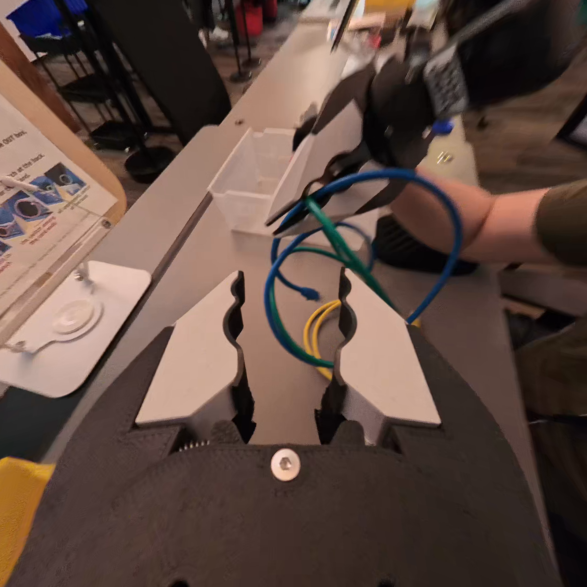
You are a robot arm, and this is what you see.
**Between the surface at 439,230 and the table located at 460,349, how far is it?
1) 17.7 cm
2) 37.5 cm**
1

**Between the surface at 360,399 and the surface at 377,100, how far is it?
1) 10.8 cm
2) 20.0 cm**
2

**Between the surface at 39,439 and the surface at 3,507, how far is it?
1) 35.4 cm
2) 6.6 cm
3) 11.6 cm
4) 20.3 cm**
3

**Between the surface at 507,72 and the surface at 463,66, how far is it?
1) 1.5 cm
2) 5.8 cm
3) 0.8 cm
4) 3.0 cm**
4

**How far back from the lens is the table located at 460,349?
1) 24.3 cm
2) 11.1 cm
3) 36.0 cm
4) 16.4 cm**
3

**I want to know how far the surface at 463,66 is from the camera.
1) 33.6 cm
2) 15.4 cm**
2

